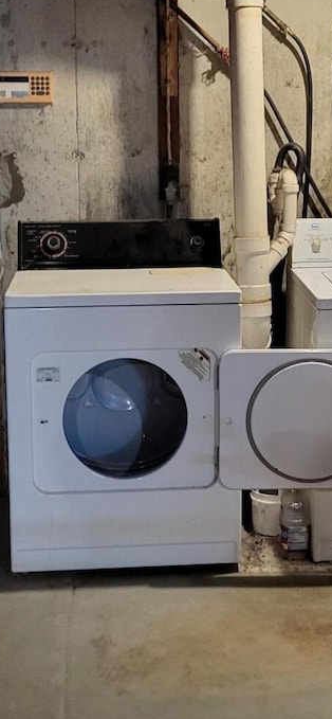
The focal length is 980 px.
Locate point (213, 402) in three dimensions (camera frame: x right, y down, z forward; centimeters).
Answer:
(14, 12, 286)

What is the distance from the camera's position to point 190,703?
91.4 inches

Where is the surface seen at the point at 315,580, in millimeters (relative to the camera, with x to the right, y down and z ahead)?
(441, 647, 2924)

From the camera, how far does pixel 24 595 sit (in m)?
2.88

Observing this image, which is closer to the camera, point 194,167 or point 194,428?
point 194,428

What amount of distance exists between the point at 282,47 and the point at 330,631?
195 cm

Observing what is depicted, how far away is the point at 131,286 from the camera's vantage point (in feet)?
9.49

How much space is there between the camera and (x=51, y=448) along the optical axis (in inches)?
113

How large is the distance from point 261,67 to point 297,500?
4.52 ft

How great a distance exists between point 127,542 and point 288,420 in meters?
0.63

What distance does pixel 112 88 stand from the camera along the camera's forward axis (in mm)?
3336

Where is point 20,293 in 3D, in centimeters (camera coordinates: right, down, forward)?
(-41, -19, 279)

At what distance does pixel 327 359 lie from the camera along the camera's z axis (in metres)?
2.69

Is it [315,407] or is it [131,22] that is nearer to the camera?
[315,407]

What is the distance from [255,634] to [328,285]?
1.06m

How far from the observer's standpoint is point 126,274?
3.12 meters

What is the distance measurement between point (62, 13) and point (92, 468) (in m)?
1.55

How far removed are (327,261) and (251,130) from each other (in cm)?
54

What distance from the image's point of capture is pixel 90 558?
9.71ft

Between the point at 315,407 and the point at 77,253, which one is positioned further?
the point at 77,253

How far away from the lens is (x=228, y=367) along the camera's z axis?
272 cm
